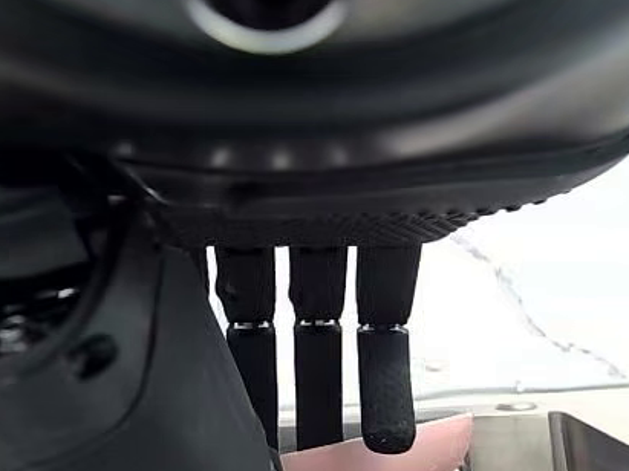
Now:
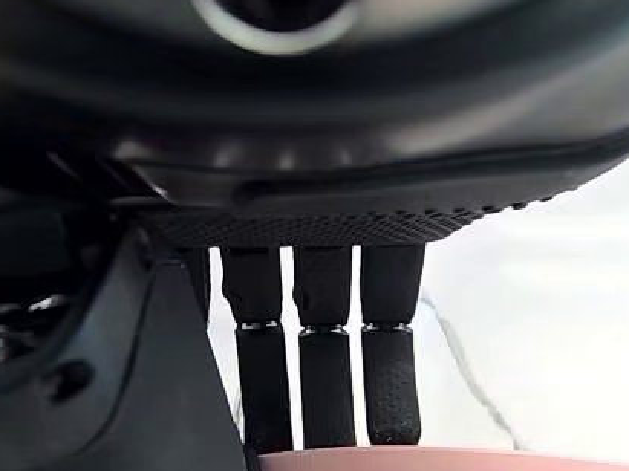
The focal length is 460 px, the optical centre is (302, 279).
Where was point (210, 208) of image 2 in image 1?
on the gripper
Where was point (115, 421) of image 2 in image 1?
on the gripper
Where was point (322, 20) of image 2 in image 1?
moved
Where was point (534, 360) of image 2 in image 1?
hidden
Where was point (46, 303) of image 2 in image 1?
moved
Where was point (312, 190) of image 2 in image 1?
on the gripper
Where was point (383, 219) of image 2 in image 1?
on the gripper
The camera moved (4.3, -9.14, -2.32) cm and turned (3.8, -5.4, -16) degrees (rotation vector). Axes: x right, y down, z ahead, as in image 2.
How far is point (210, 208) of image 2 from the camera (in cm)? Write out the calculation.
Same point in image 1: it moves with the camera, so can't triangulate
Depth ≈ 7.0 cm
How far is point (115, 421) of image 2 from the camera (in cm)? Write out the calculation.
Same point in image 1: it moves with the camera, so can't triangulate
Depth ≈ 5.7 cm
